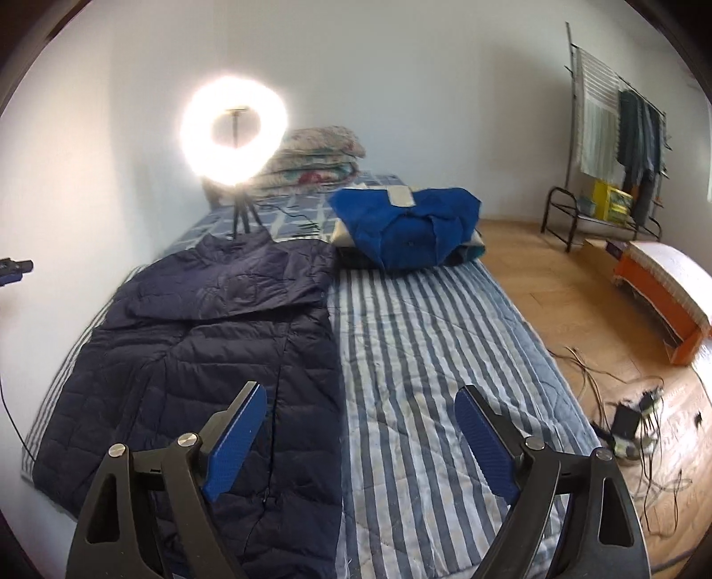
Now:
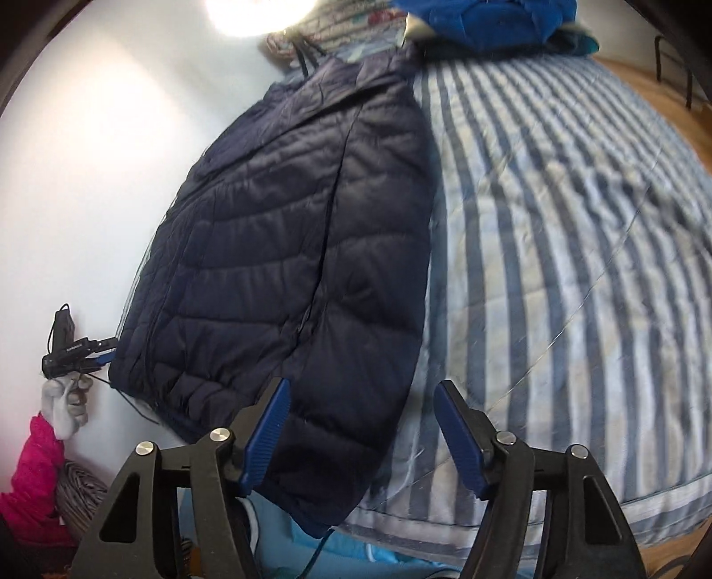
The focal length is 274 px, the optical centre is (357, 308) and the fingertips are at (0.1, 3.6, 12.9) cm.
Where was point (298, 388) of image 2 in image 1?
[279, 537]
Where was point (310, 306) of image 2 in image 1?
[268, 487]
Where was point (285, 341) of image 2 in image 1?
[258, 508]
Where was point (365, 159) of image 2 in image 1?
[296, 386]
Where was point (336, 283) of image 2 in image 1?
[288, 478]
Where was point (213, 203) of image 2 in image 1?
[164, 374]
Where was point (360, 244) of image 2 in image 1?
[300, 455]
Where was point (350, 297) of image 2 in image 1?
[299, 486]
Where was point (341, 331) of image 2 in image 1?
[297, 505]
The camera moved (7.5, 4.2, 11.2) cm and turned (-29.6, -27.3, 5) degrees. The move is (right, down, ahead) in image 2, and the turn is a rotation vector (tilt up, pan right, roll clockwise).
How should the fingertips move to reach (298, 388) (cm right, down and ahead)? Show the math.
Match in image 1: (279, 537)
Lens distortion: too large to triangulate
Depth ≈ 12.5 cm
Right of the camera ≈ -2.8 cm
Down from the camera ≈ 3.8 cm
Offset = (right, down, depth) - fingertips = (-2.8, 3.8, 12.5) - (0.1, 3.6, 12.9) = (-2.9, 0.2, -0.4) cm
Would closing now pinch that exact spot? maybe
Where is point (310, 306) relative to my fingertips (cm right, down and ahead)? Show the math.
Match in image 1: (268, 487)
Lens distortion: too large to triangulate
Depth ≈ 16.6 cm
Right of the camera = (x - centre x) * depth / focal length = (310 - 357) * 16.6 / 274 = -2.8 cm
Down from the camera = (y - centre y) * depth / focal length = (306 - 308) * 16.6 / 274 = -0.1 cm
Offset = (right, down, depth) - fingertips = (-2.8, -0.1, 16.6) - (0.1, 3.6, 12.9) = (-2.9, -3.7, 3.7) cm
Would closing now pinch that exact spot? no
